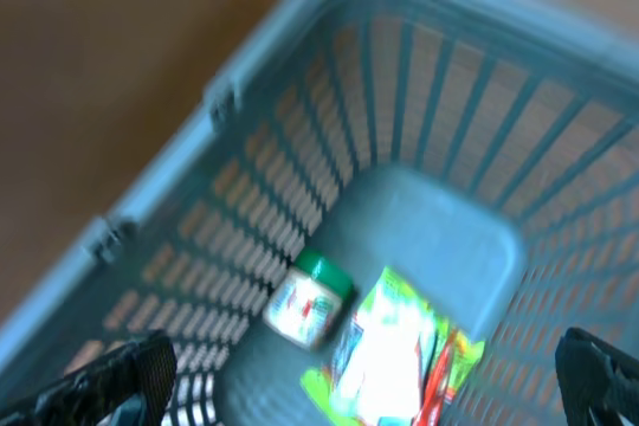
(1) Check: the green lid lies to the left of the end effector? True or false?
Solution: true
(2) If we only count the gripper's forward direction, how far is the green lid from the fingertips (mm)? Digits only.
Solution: 313
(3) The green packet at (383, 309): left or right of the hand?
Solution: right
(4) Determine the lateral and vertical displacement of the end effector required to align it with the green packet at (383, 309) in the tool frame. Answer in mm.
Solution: 18 right, then 227 down
